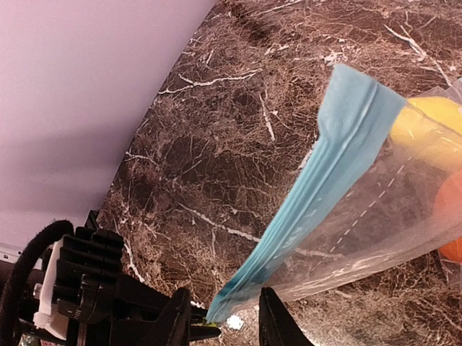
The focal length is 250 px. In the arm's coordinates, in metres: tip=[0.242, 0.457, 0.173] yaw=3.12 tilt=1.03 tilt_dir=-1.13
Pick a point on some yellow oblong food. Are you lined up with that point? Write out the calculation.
Yellow oblong food: at (432, 136)
Where the gripper would land if it went straight down: (325, 282)
Error right in the picture: about 0.122 m
Error up in the picture: about 0.096 m
Picture right, in the arm's axes = (cos(yaw), sin(yaw)) = (cos(3.12), sin(3.12)) = (-1.000, 0.022)
Picture up, in the arm's axes = (-sin(yaw), cos(yaw)) = (-0.022, -1.000)
Move = error right * picture right + error up * picture up = 0.122 * (-1.000, 0.022) + 0.096 * (-0.022, -1.000) = (-0.124, -0.093) m
Target = tip + move = (0.242, 0.457) + (-0.124, -0.093) = (0.118, 0.364) m
Length of the move = sqrt((-0.124)^2 + (-0.093)^2) = 0.155 m
Lined up (within 0.02 m)? 0.155 >= 0.02, so no
